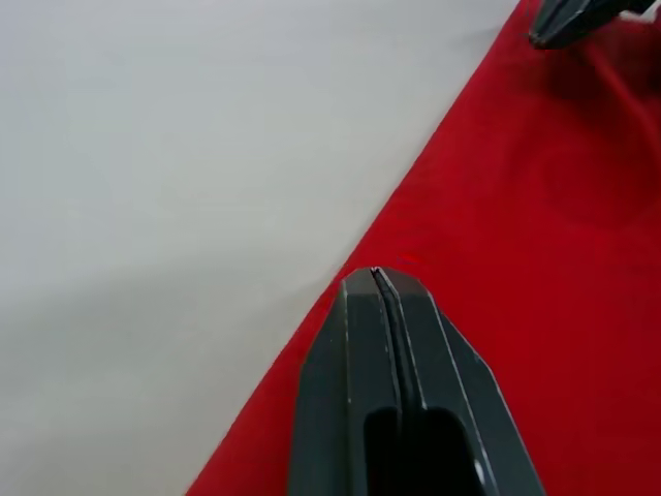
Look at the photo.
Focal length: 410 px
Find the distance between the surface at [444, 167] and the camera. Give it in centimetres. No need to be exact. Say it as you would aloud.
fourteen centimetres
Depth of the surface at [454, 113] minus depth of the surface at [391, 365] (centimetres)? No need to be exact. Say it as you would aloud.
ten centimetres
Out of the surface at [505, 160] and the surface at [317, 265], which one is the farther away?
the surface at [505, 160]
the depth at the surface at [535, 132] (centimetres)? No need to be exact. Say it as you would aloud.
sixteen centimetres
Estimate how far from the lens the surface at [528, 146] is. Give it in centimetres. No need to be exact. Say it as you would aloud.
fifteen centimetres
